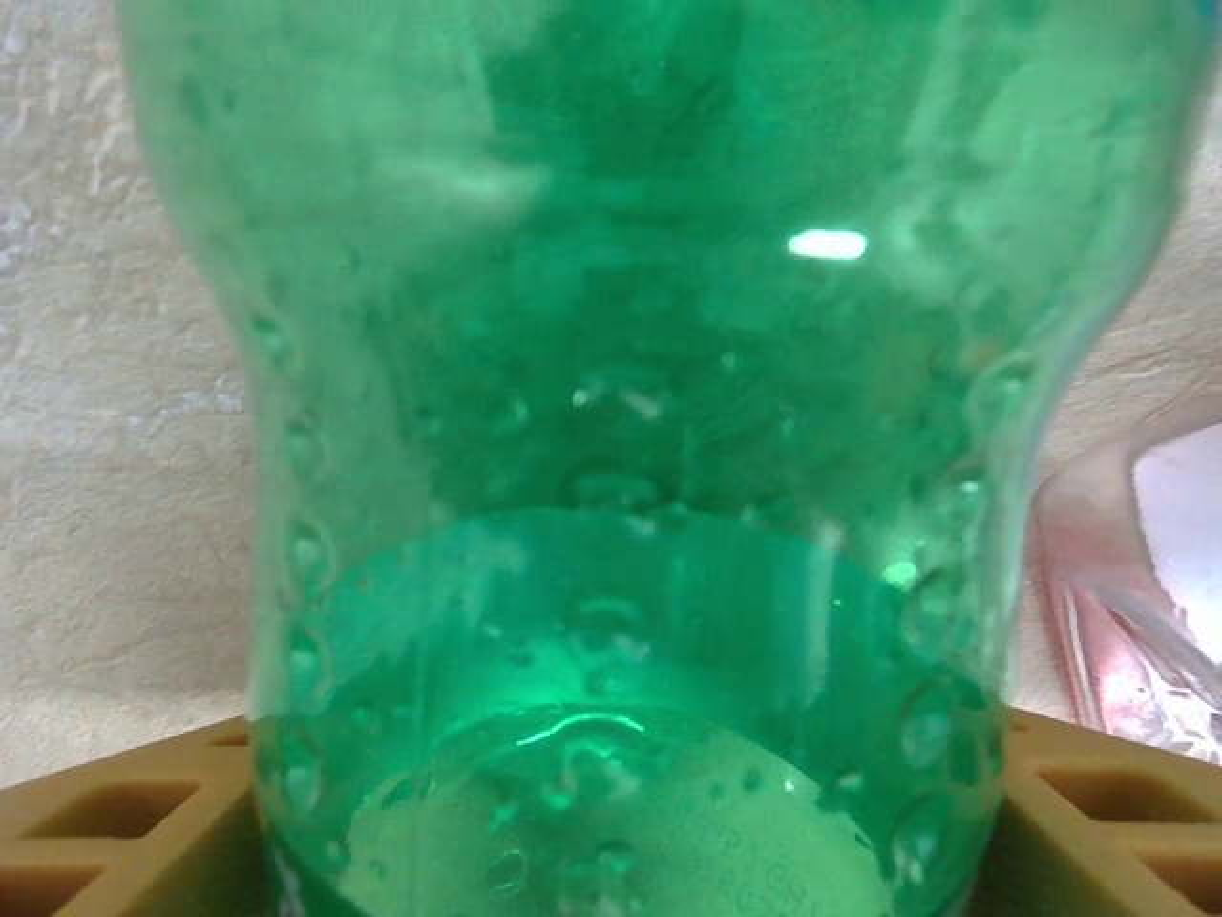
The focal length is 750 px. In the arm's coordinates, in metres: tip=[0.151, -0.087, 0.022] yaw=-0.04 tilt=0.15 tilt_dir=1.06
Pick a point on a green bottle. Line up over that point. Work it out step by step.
Green bottle: at (579, 686)
Spot straight below the gripper: (604, 672)
Gap right in the picture: about -0.005 m
Gap up in the picture: about 0.025 m
Picture right, in the arm's axes = (cos(yaw), sin(yaw)) = (cos(-0.04), sin(-0.04)) = (0.999, -0.040)
Picture up, in the arm's axes = (-sin(yaw), cos(yaw)) = (0.040, 0.999)
Move = gap right * picture right + gap up * picture up = -0.005 * (0.999, -0.040) + 0.025 * (0.040, 0.999) = (-0.004, 0.025) m
New position = tip + move = (0.151, -0.087) + (-0.004, 0.025) = (0.147, -0.062) m
Length of the move = sqrt((-0.004)^2 + 0.025^2) = 0.025 m
Lined up to begin with (within 0.02 m)? 0.025 >= 0.02, so no
